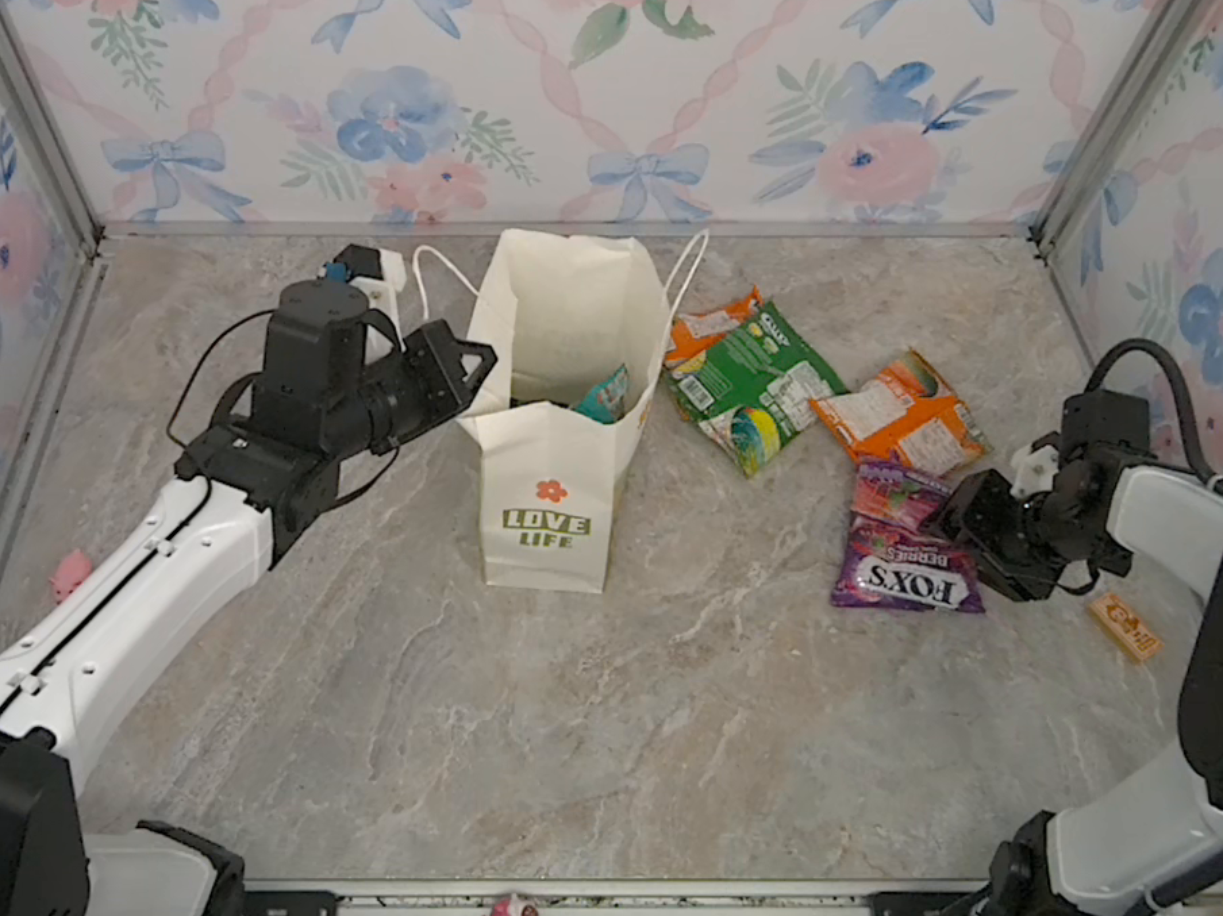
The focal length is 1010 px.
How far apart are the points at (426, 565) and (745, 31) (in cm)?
63.9
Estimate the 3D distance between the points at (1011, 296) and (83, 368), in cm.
106.2
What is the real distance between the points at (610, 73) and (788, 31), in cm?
19.1
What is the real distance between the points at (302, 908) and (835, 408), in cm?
66.1
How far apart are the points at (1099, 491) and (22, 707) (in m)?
0.684
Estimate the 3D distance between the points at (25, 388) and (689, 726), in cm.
80.9
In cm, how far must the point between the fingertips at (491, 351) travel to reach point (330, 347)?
21.3
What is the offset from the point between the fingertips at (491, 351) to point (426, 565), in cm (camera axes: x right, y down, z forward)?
-6.4, 20.4, 13.9
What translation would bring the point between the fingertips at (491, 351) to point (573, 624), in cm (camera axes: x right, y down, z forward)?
7.3, 25.1, 10.5
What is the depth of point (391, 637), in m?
0.914
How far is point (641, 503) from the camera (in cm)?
100.0
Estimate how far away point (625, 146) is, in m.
1.181
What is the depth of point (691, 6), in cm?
104.6
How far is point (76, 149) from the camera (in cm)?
117.4
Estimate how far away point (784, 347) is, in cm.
107.8
